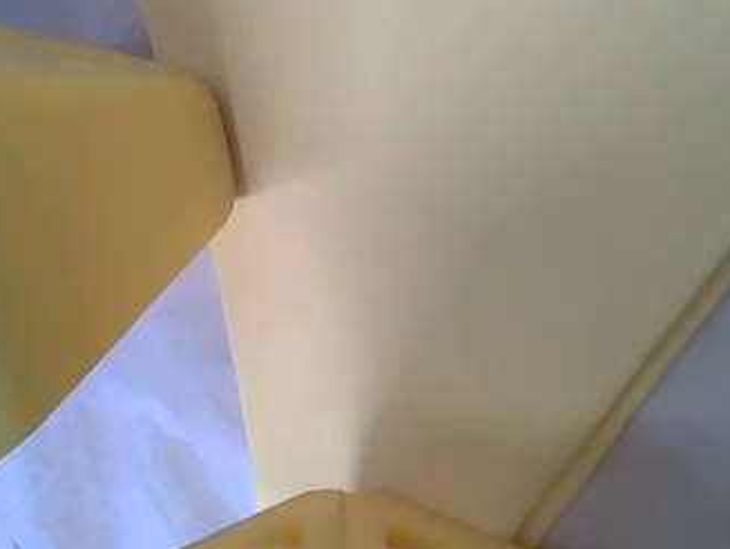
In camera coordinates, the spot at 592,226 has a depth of 7 cm.
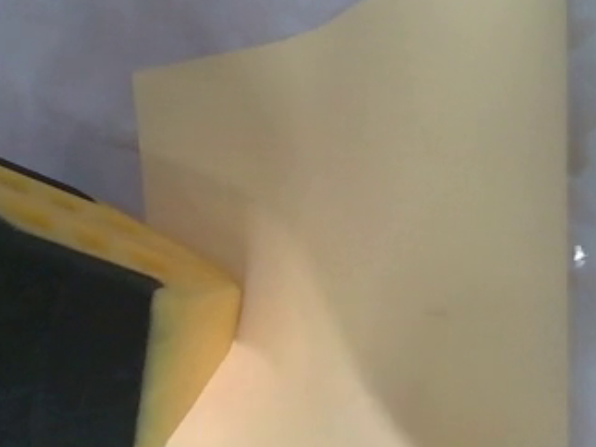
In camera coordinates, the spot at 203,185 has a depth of 15 cm.
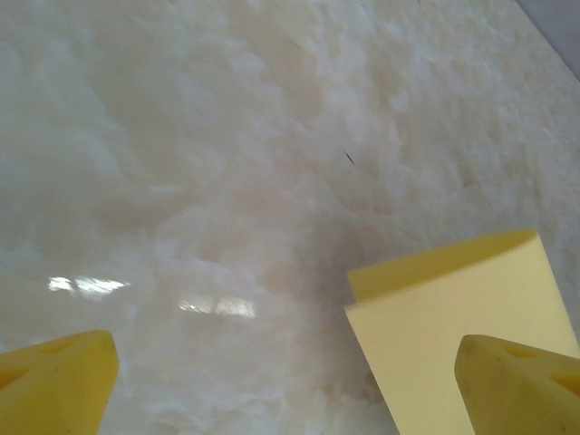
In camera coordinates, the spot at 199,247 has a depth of 17 cm.
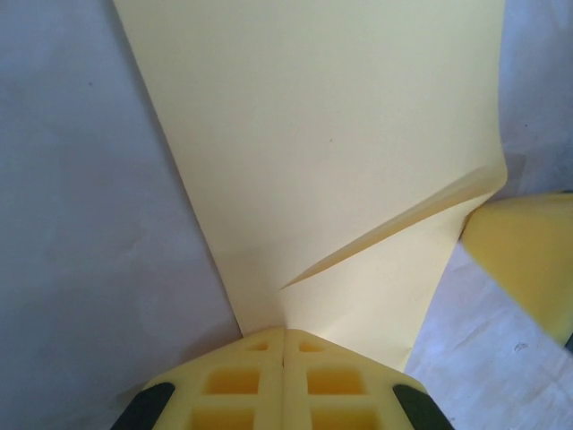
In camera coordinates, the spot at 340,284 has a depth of 10 cm.
